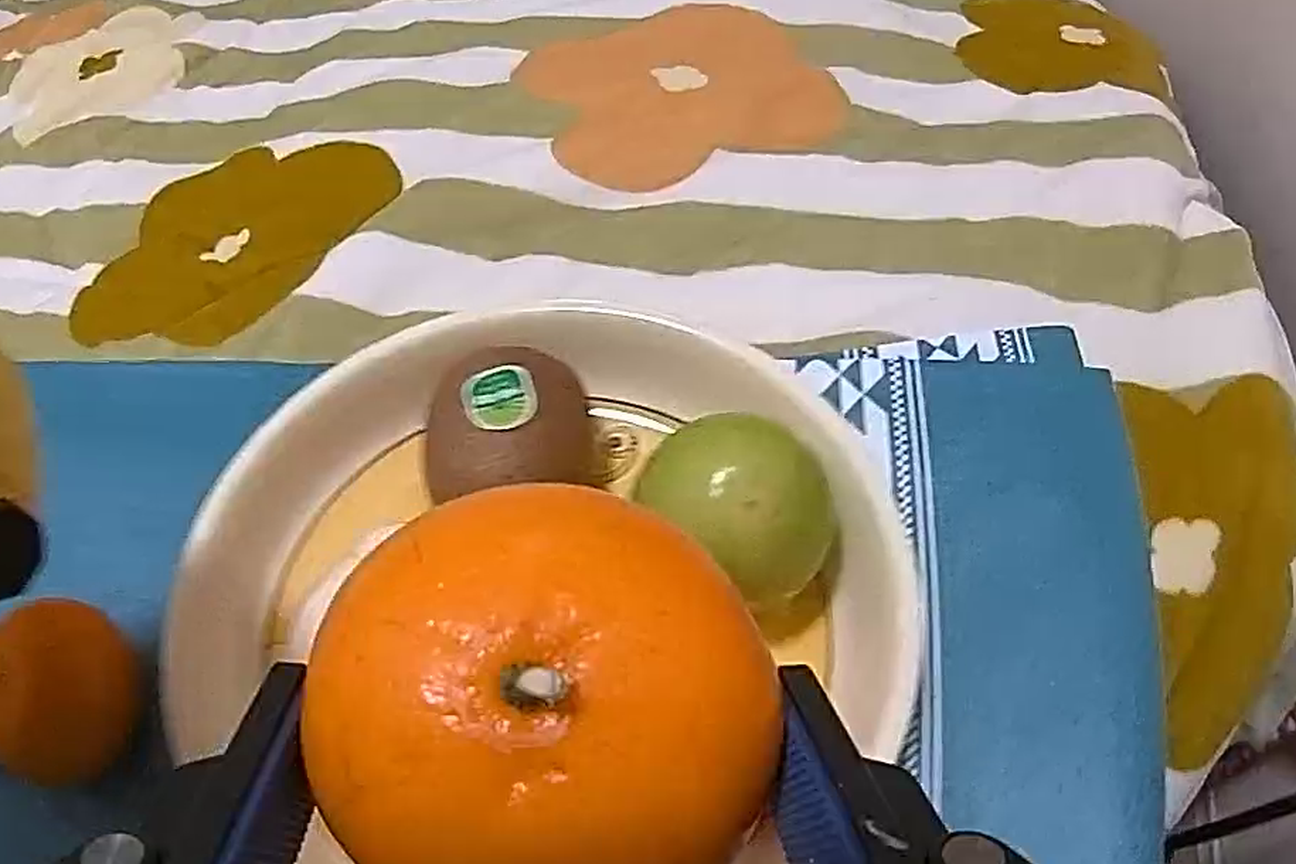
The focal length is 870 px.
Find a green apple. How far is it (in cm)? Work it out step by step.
Location: (734, 478)
Opposite edges: (674, 431), (822, 564)
Span in the image = √((822 − 674)² + (564 − 431)²) = 199 px
Actual span ≈ 5.0 cm
Distance = focal length × actual span / span in the image = 870 × 5.0 / 199 = 21.9 cm
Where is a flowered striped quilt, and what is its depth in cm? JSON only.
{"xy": [798, 121], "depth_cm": 65.1}
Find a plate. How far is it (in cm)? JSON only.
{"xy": [262, 510], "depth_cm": 25.6}
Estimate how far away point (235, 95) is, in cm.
81.7
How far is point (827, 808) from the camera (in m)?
0.083
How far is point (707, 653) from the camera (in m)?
0.092
